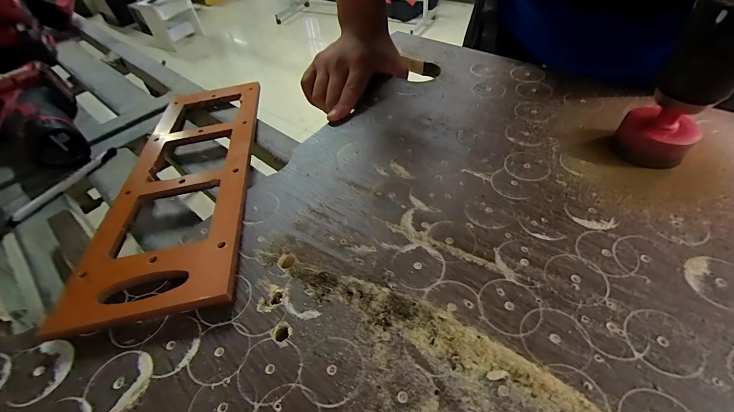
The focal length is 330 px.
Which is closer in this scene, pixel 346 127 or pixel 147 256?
pixel 147 256

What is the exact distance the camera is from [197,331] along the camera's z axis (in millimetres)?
199

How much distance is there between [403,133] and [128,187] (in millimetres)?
248

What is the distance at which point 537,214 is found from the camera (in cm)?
23.8

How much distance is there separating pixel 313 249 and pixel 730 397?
230 mm

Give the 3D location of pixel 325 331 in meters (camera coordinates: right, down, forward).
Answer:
(-0.024, 0.073, 0.192)

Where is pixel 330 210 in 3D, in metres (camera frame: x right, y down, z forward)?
(-0.028, 0.004, 0.256)

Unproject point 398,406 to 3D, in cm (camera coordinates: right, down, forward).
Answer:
(1.5, 9.9, 16.4)

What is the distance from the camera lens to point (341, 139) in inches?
12.60

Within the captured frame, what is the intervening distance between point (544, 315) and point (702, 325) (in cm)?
8.0

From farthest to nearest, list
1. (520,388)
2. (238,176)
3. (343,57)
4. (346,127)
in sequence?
(343,57)
(346,127)
(238,176)
(520,388)

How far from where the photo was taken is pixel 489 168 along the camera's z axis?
0.902 ft

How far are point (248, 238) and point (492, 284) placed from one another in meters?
0.170

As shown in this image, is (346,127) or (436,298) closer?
(436,298)

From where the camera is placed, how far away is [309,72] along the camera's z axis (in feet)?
1.293

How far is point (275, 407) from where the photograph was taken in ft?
0.553

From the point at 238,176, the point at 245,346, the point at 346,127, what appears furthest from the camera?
the point at 346,127

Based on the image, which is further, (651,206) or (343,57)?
(343,57)

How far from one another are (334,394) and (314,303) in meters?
0.053

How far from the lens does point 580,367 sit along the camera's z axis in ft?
0.559

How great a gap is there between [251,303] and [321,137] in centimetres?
17.4

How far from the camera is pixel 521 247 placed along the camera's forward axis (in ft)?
0.722

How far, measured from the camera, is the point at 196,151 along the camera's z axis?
35.7cm
